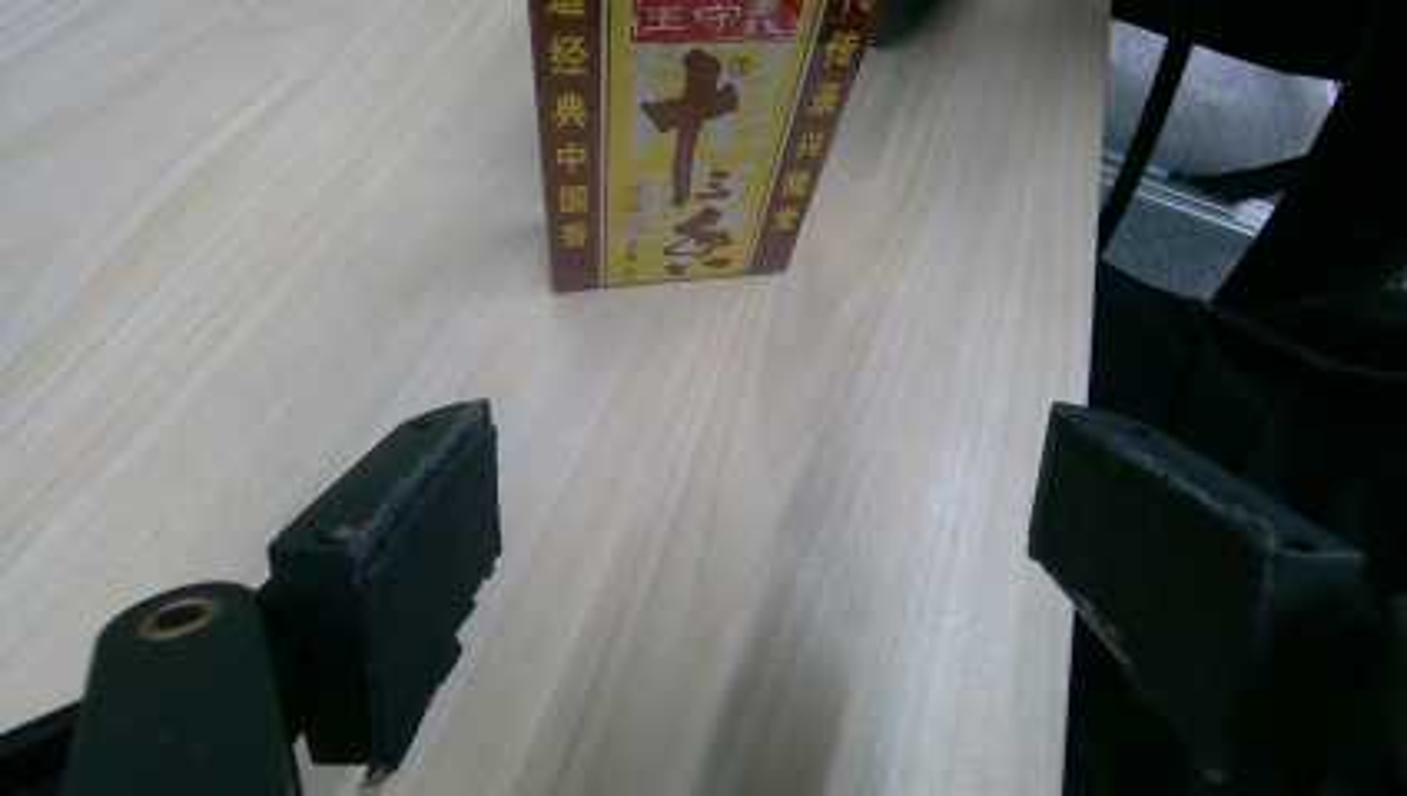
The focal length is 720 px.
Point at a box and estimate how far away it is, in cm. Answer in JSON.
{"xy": [691, 87], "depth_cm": 13.2}
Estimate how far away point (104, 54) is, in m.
0.193
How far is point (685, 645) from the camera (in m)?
0.136
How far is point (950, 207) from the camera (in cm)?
20.5
